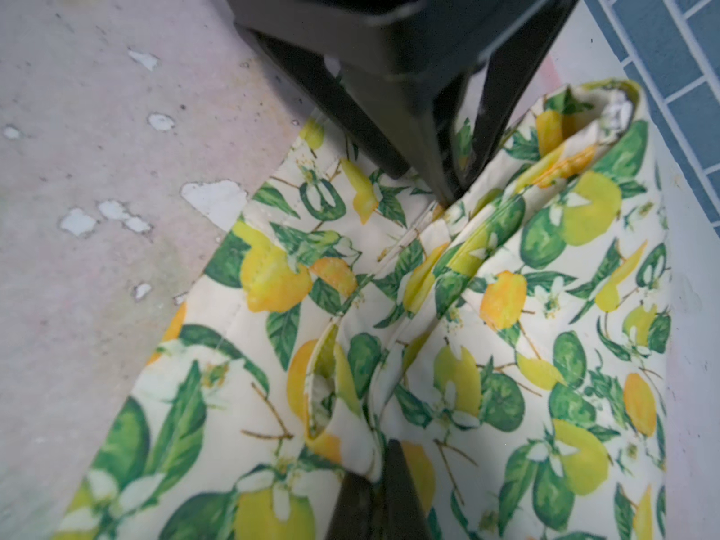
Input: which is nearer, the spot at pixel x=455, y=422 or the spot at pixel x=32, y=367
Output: The spot at pixel x=32, y=367.
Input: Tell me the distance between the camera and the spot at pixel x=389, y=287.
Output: Approximately 11.7 cm.
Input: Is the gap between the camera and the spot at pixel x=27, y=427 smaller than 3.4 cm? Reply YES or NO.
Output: NO.
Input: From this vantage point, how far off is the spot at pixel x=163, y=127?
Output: Approximately 10.9 cm.
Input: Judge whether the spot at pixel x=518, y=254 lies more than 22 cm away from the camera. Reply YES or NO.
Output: NO.
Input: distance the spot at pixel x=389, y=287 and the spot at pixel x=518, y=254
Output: Approximately 5.1 cm.
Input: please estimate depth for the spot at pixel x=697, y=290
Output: Approximately 27.4 cm.
